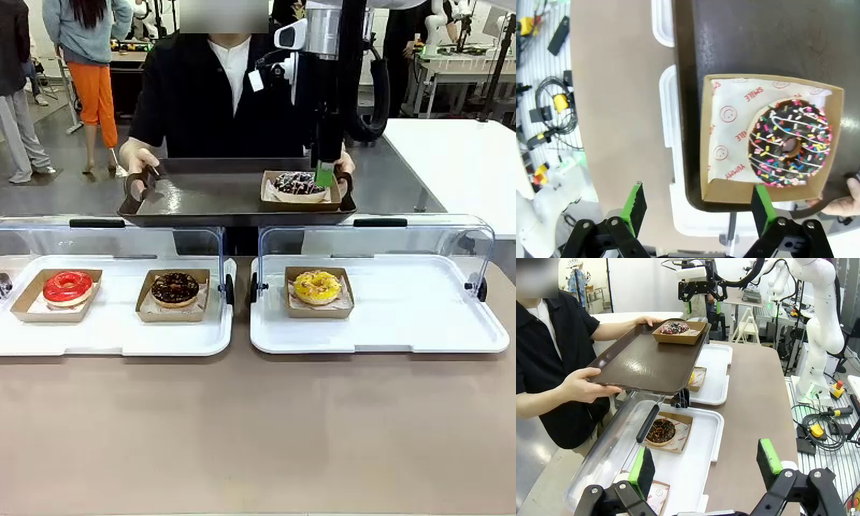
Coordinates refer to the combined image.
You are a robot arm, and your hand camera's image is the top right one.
| extra depth of the spot at pixel (x=643, y=175) over the spot at pixel (x=630, y=12) | 13.2 centimetres. |
| extra depth of the spot at pixel (x=535, y=155) over the spot at pixel (x=693, y=221) | 19.6 centimetres. |
| extra depth of the spot at pixel (x=617, y=75) over the spot at pixel (x=767, y=243) | 34.9 centimetres. |
| the spot at pixel (x=603, y=34)–the spot at pixel (x=535, y=155) distance | 70.0 centimetres. |
| the spot at pixel (x=603, y=34) distance from viewpoint | 39.4 centimetres. |
| the spot at pixel (x=643, y=175) / the spot at pixel (x=767, y=243) distance | 45.9 centimetres. |
